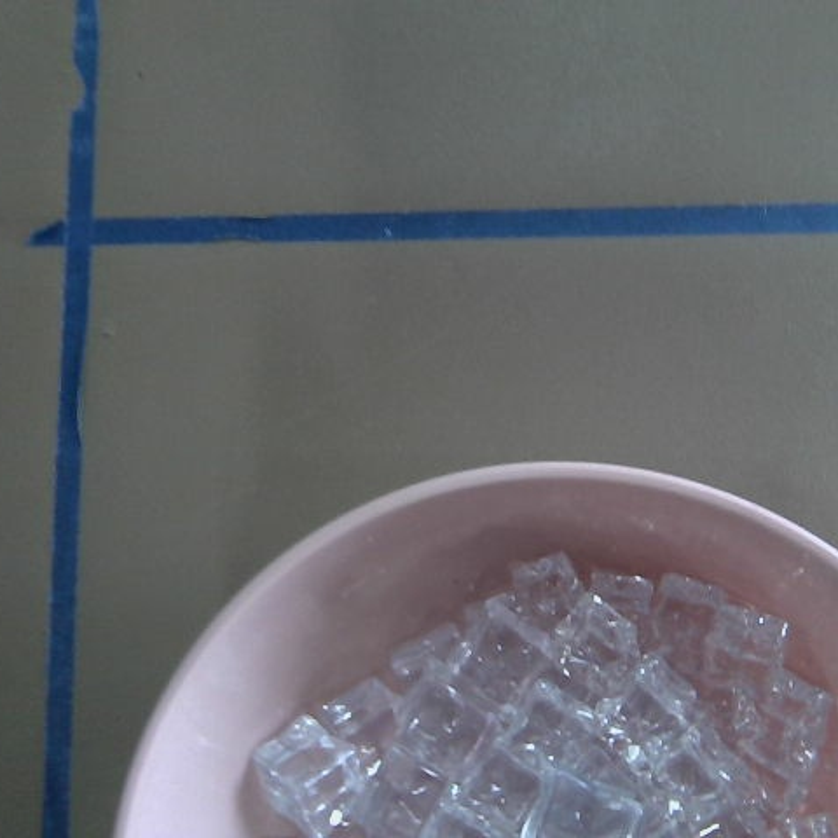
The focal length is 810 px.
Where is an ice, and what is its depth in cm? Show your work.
Location: (311, 776)
Edges: (269, 742), (350, 806)
Apparent span = √((350 − 269)² + (806 − 742)²) = 103 px
Real span ≈ 2.9 cm
Distance from the camera = focal length × real span / apparent span = 810 × 2.9 / 103 = 22.8 cm
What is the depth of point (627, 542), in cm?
23.3
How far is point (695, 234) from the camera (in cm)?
27.5
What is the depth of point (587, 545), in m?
0.24
